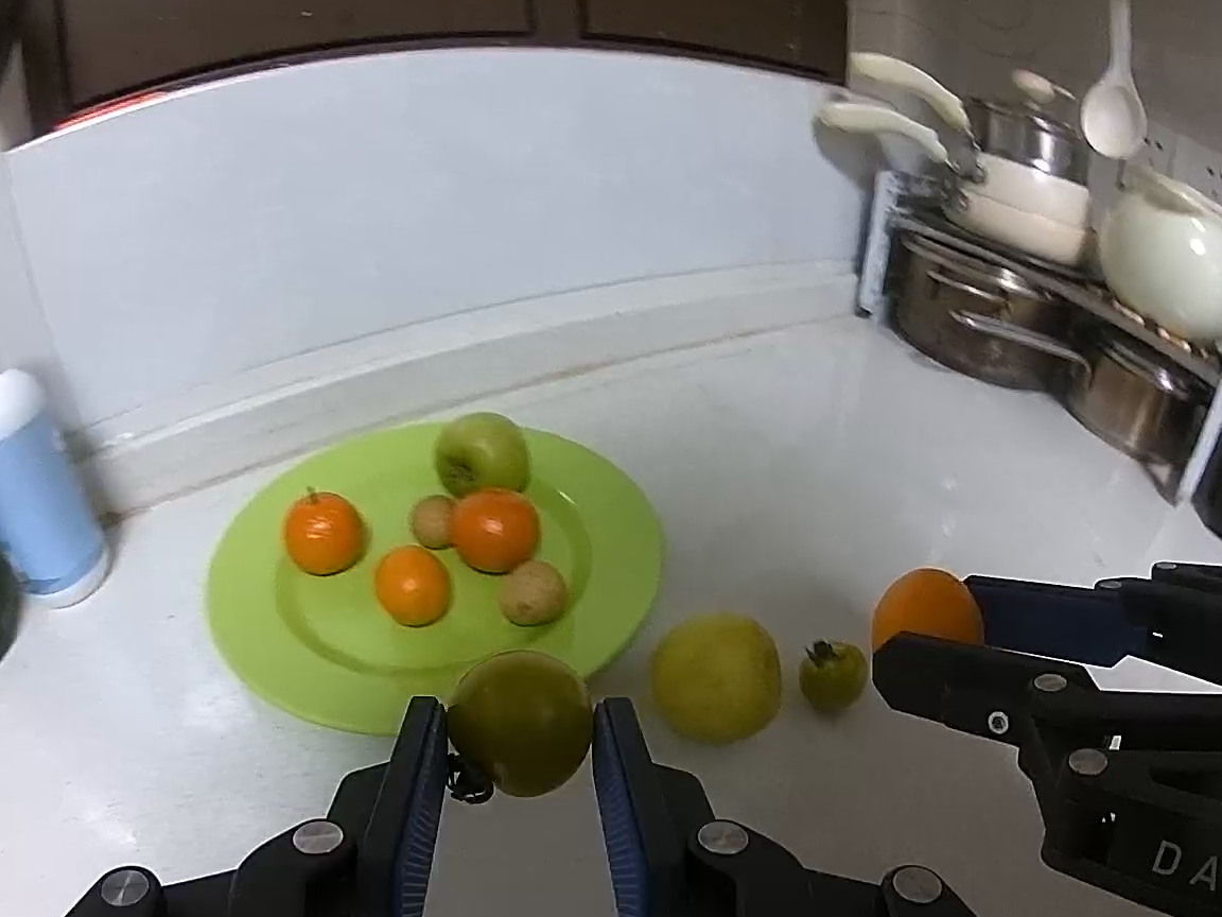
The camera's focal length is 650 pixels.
- Okay, the green apple at 482,453 versus the small green persimmon at 832,674: which one's closer to the camera?
- the small green persimmon
- How wide must the gripper open to fit around the round green fruit at 522,722?
- My estimate is 2.8 cm.
- Out of the round green fruit at 522,722 and the lime-green plate at 612,573, which one is the farther away?
- The lime-green plate is further away.
- I'm trying to figure out if the large yellow-green pear at 715,676 or the white-and-blue pump bottle at 18,478 is closer to the camera. Which?
- Going with the large yellow-green pear.
